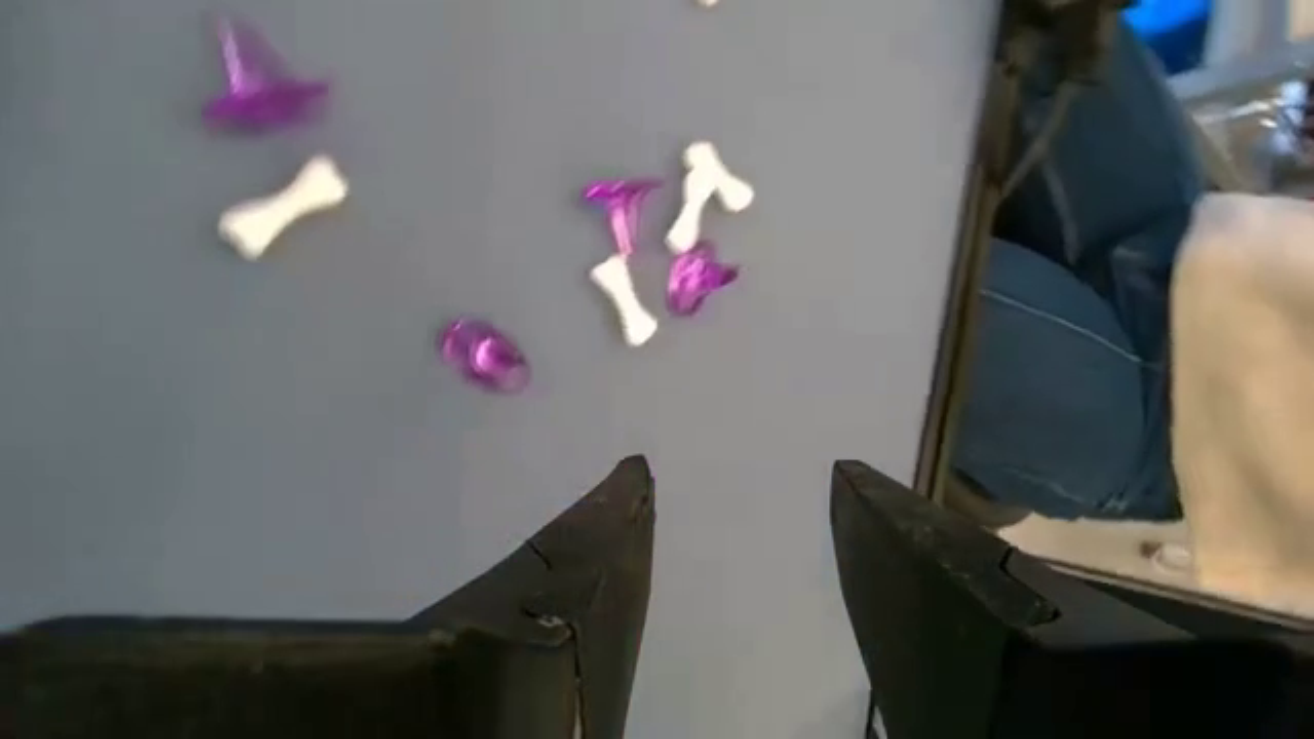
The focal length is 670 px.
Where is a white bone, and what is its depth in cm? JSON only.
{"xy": [253, 222], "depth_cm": 13.1}
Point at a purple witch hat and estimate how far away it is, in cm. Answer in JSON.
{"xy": [267, 101], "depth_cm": 13.2}
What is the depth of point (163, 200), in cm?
12.6
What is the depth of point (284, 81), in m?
0.14
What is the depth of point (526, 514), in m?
0.17
